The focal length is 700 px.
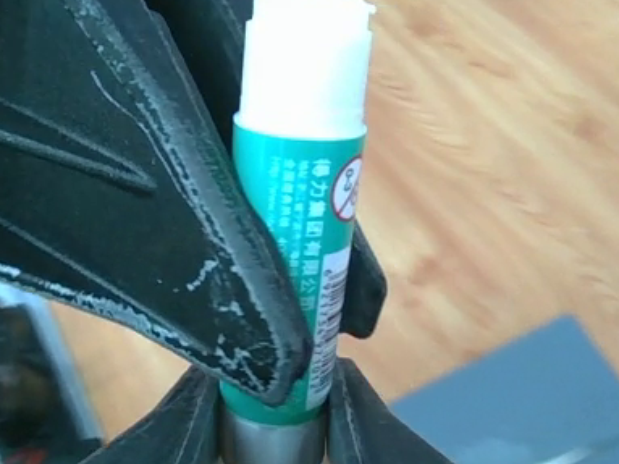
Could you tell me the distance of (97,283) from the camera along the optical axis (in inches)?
4.38

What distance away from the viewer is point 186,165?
0.096 meters

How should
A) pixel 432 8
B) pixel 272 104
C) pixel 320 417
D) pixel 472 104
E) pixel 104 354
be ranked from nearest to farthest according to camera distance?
1. pixel 272 104
2. pixel 320 417
3. pixel 104 354
4. pixel 472 104
5. pixel 432 8

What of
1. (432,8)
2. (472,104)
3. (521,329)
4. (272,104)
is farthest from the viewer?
(432,8)

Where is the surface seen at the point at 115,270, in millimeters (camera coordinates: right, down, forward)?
(-31, 6, 110)

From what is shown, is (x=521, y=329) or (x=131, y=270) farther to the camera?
(x=521, y=329)

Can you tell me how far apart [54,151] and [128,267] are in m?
0.021

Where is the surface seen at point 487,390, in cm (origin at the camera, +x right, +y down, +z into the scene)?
(12.6, 11.3, 49.2)

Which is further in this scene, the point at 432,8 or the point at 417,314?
the point at 432,8

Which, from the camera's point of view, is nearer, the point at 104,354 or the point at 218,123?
the point at 218,123

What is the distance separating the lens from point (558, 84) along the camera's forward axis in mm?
616

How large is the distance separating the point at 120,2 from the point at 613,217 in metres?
0.517

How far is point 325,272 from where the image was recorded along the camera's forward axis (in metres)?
0.103

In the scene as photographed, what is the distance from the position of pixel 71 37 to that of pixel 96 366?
0.497 meters

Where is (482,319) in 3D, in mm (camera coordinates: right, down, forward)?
(128, 66, 520)

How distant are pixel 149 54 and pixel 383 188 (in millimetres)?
506

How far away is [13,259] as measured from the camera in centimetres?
11.3

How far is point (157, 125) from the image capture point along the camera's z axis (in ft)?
0.312

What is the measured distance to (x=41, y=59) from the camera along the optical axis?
105 millimetres

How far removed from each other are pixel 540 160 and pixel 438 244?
0.111m

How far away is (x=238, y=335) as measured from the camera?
10.0 centimetres

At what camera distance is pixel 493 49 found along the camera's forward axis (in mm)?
649

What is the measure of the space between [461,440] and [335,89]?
1.407ft
